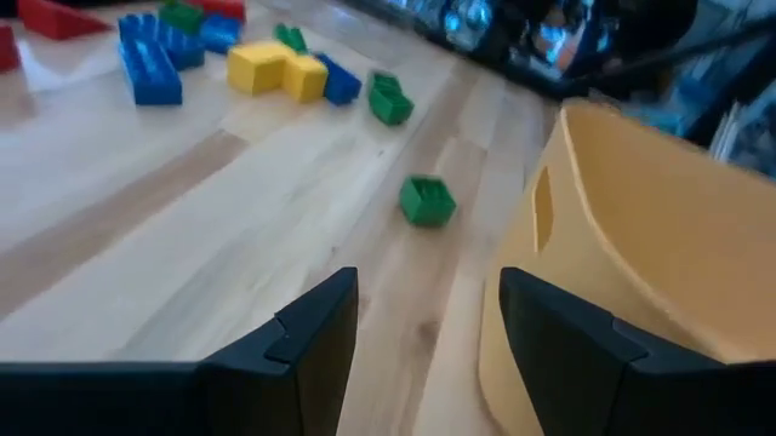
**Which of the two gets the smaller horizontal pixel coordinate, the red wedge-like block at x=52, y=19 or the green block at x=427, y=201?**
the red wedge-like block

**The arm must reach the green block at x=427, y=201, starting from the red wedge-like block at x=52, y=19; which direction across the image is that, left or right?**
right

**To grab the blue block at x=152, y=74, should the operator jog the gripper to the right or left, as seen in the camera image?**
left

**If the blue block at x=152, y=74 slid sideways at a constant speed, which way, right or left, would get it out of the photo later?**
right

